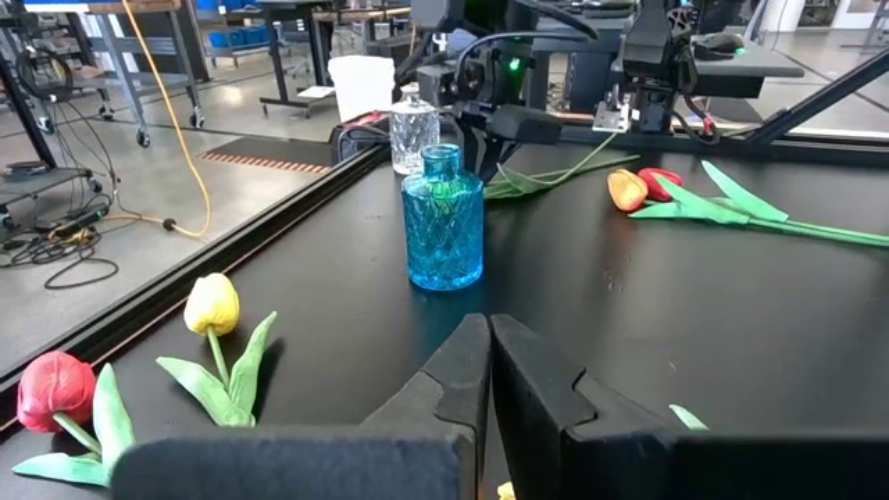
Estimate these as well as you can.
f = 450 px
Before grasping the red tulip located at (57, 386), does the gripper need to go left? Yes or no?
Yes.
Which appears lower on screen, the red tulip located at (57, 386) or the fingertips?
The red tulip located at (57, 386).
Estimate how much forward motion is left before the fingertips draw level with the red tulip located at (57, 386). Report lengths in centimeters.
10.4
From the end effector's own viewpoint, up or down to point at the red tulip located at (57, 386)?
down
